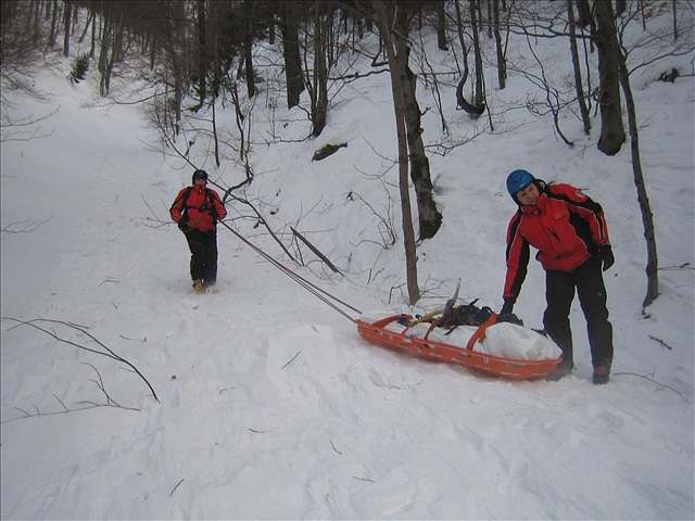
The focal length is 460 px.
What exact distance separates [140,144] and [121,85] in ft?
38.0

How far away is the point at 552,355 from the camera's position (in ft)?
12.0

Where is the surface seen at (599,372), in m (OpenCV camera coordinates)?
(2.08, 0.93, 3.81)

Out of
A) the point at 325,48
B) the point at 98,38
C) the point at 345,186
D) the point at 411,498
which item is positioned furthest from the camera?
the point at 98,38

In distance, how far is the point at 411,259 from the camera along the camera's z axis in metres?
5.85

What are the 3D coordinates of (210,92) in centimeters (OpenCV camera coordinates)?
(-633, -774, 2128)

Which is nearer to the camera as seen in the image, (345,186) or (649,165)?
(649,165)

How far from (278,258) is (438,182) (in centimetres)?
338

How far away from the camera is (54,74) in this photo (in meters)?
26.7

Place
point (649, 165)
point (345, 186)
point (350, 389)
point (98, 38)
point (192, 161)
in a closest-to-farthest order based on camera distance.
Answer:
1. point (350, 389)
2. point (649, 165)
3. point (345, 186)
4. point (192, 161)
5. point (98, 38)

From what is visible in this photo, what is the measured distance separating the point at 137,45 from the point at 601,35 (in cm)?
3645

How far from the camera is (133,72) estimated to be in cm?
3284

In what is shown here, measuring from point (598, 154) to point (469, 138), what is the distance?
2690 millimetres

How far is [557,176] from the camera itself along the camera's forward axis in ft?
24.2

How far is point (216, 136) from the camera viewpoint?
15.3 meters

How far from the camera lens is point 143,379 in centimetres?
411

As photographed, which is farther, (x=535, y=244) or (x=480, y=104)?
(x=480, y=104)

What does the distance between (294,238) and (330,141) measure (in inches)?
145

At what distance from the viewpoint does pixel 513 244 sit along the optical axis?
415 centimetres

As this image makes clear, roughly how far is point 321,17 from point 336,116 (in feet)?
9.87

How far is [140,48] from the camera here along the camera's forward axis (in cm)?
3497

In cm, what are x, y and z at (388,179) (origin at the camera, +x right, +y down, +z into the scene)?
(84, -166, 947)
